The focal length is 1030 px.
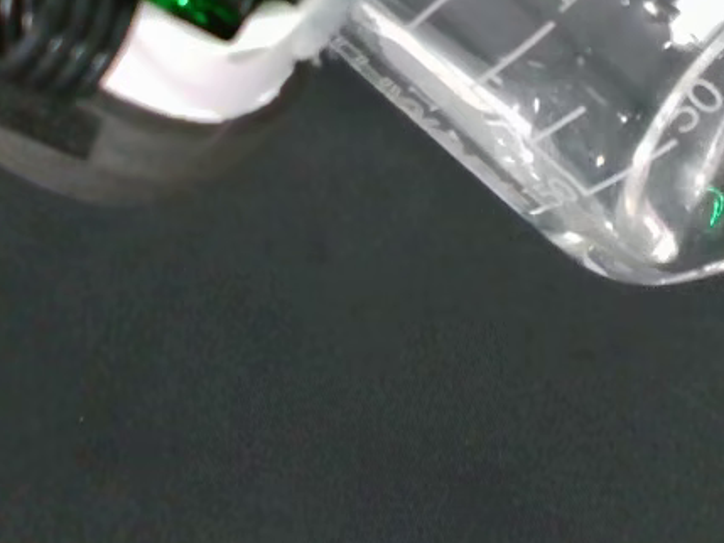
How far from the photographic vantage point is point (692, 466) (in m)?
0.237

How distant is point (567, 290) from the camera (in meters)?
0.244

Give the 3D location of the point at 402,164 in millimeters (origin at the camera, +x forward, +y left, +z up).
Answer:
(247, -10, 26)

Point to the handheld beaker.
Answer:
[652,91]

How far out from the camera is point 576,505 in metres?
0.232

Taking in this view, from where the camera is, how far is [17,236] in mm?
235

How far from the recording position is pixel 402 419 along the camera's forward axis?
23.3 cm

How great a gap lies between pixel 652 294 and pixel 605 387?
2.6cm

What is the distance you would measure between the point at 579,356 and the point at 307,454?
0.067m

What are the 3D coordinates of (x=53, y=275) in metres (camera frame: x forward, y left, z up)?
(0.233, 0.068, -0.001)

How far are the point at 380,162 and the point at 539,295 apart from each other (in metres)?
0.050

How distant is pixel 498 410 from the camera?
0.235 metres

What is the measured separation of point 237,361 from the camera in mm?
232

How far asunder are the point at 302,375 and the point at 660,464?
0.277 ft

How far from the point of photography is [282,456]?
228mm
